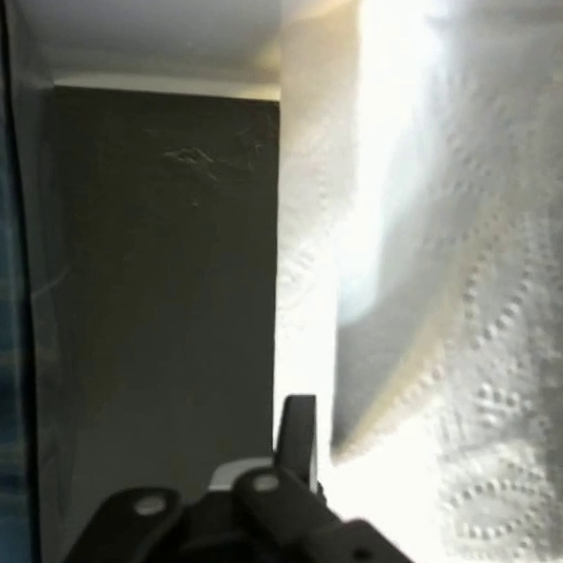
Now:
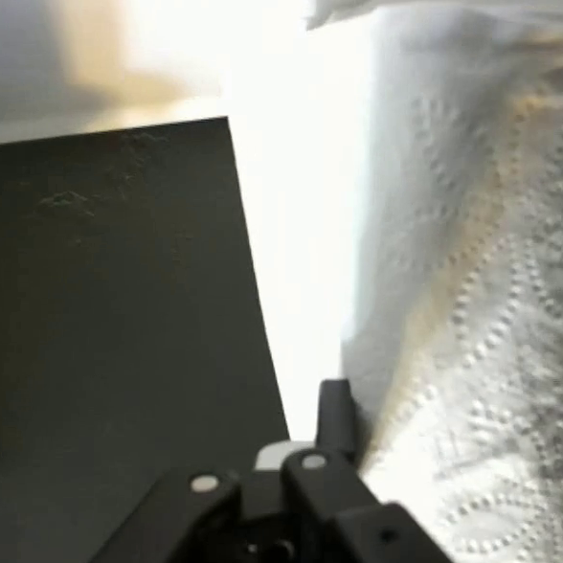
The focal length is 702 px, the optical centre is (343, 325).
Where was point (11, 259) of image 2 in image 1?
[122, 209]
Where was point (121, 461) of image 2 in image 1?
[189, 432]
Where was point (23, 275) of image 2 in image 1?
[130, 228]
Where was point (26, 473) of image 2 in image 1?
[94, 427]
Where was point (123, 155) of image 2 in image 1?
[257, 121]
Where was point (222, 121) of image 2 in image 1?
hidden
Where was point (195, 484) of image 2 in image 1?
on the gripper
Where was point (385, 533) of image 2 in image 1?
on the gripper
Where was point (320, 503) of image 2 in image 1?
on the gripper
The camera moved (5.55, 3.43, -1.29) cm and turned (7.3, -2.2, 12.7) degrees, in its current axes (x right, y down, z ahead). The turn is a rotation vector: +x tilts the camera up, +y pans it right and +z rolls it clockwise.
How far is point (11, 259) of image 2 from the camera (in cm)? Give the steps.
Match in image 1: (122, 209)
Lens distortion: small
With the camera's turn undone = (122, 209) rotated by (-7.3, 2.2, -12.7) degrees = (143, 347)
Shift in x = 143 − 11 = 132 px
Pixels from centre = 143 − 343 = -200 px
Depth = (focal length × move right − pixels from centre × move ahead) ÷ shift = (702 × 5.55 − (-200) × (-1.29)) ÷ 132 = (3896.1 − 258) ÷ 132 = 3638.1 ÷ 132 = 27.6 cm
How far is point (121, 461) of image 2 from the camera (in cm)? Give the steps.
Match in image 1: (189, 432)
Lens distortion: small
With the camera's turn undone = (189, 432) rotated by (-7.3, 2.2, -12.7) degrees = (250, 553)
Shift in x = 250 − 121 = 129 px
Pixels from centre = 250 − 343 = -93 px
Depth = (focal length × move right − pixels from centre × move ahead) ÷ shift = (702 × 5.55 − (-93) × (-1.29)) ÷ 129 = (3896.1 − 119.97) ÷ 129 = 3776.13 ÷ 129 = 29.3 cm
